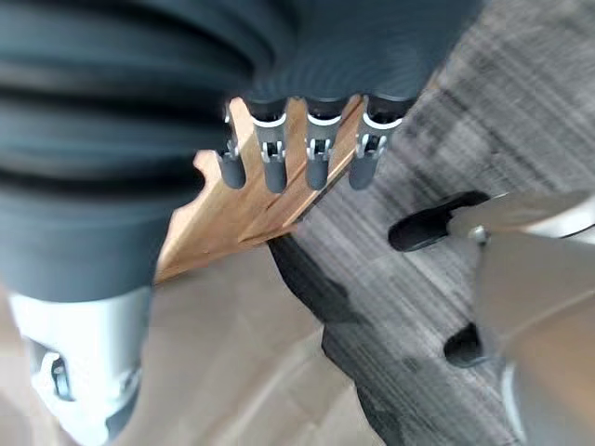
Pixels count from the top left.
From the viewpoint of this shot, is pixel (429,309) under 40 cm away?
No
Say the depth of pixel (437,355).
62.2 cm
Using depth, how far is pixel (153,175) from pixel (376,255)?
62.9 cm
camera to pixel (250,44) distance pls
5.3 cm
